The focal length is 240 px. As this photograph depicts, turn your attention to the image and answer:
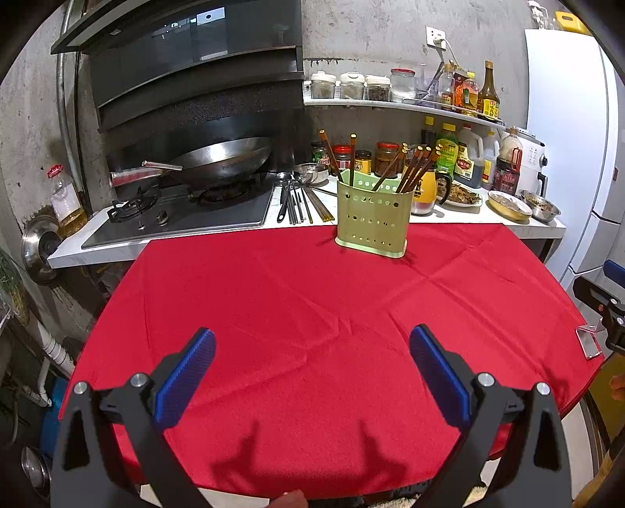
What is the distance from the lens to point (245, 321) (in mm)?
334

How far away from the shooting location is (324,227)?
53.6cm

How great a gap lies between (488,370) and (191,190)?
0.81 metres

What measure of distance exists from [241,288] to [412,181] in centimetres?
32.7

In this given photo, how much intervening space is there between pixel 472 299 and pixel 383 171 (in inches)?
24.34

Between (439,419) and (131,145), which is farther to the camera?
(131,145)

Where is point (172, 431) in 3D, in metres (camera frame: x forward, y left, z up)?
(0.196, 0.163, -0.197)

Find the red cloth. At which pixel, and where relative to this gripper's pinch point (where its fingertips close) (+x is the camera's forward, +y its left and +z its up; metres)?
(313,312), offset (0.215, -0.003, -0.037)

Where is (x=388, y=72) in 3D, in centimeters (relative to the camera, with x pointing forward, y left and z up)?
(63.8, -28.0, 69.6)

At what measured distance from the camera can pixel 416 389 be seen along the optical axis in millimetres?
238

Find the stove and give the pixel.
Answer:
(186,214)

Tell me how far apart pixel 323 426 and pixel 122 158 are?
119.5 centimetres

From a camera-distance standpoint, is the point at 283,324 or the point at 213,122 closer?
the point at 283,324

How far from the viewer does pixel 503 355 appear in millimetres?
248

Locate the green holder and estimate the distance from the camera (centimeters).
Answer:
[373,219], 41.5 centimeters

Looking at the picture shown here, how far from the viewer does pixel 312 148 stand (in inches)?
31.35

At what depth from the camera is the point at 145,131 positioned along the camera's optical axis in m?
0.70

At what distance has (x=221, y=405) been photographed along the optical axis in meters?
0.23

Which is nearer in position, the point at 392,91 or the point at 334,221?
the point at 334,221

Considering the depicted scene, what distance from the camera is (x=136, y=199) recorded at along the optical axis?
726 mm
